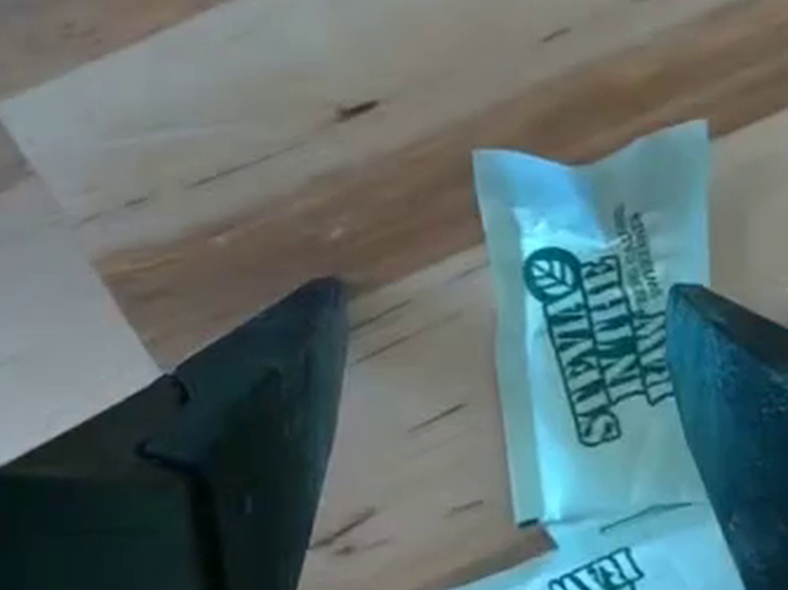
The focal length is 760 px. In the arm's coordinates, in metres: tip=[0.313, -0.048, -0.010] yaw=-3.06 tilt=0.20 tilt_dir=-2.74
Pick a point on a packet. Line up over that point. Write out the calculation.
Packet: at (593, 226)
Where the gripper would land: (516, 323)
Offset right in the picture ≈ 0.010 m
Offset up in the picture ≈ 0.014 m
Picture right, in the arm's axes = (cos(yaw), sin(yaw)) = (cos(-3.06), sin(-3.06)) = (-0.997, -0.082)
Picture up, in the arm's axes = (-sin(yaw), cos(yaw)) = (0.082, -0.997)
Move = offset right · picture right + offset up · picture up = 0.010 · (-0.997, -0.082) + 0.014 · (0.082, -0.997) = (-0.009, -0.015) m
New position = tip + move = (0.313, -0.048) + (-0.009, -0.015) = (0.304, -0.063) m
Distance to move = √((-0.009)² + (-0.015)²) = 0.017 m
Lined up before moving (within 0.02 m)? 0.017 < 0.02, so yes
